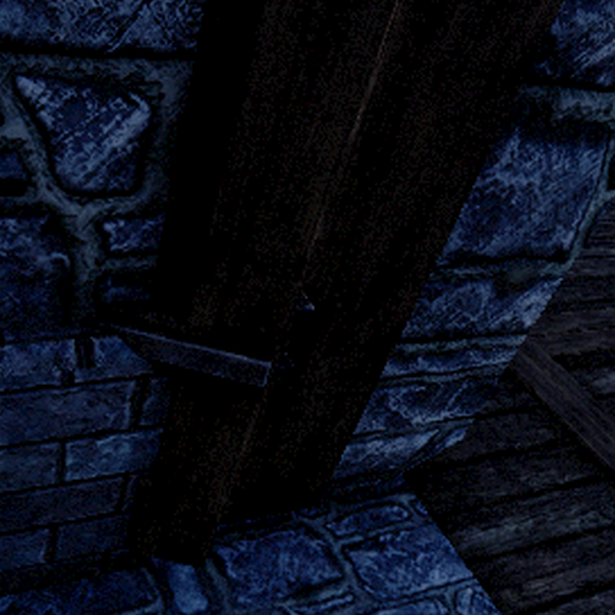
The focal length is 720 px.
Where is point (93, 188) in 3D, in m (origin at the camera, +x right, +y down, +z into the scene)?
(-0.46, -0.25, 1.50)

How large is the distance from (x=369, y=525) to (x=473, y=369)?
0.71 metres

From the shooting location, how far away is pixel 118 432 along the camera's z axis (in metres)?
1.85

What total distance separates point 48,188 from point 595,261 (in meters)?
4.65

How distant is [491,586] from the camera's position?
2.78m

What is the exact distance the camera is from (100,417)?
1779 mm

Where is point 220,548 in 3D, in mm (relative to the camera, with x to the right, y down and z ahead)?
(-314, 855, 2473)

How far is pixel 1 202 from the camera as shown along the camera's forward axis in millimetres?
1412

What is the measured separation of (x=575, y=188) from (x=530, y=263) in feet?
0.83

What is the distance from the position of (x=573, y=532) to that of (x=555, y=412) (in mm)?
740

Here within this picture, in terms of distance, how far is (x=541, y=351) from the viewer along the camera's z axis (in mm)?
4189

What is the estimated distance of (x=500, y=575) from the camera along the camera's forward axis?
284cm

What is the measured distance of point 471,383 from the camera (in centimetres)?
271

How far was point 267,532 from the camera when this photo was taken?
8.52 feet

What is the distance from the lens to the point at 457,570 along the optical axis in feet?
8.98

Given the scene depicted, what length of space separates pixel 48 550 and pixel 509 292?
1.65 m

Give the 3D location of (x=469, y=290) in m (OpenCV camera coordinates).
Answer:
(0.47, -0.04, 2.35)

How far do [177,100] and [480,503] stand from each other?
229cm
